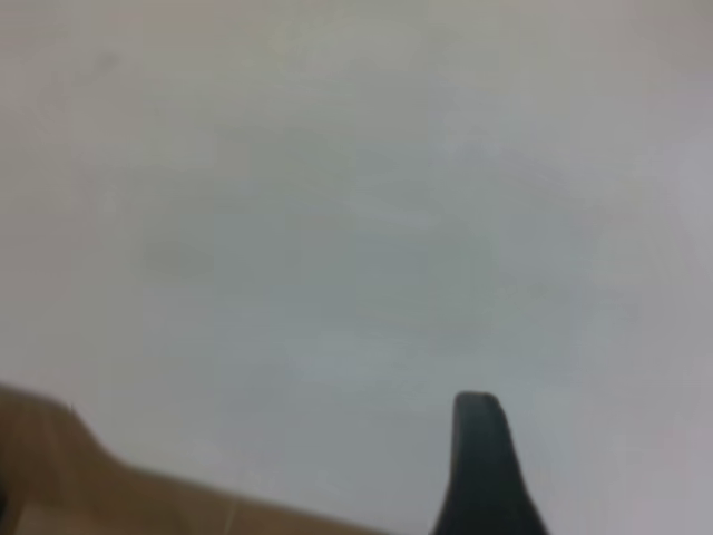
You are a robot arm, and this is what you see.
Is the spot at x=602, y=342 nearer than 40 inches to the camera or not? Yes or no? yes
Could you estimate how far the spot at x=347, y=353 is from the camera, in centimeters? 43.4 centimeters
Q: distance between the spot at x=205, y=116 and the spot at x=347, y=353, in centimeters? 20.9 centimeters
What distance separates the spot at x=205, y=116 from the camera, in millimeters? 502 millimeters
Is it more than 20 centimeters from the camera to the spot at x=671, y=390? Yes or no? yes
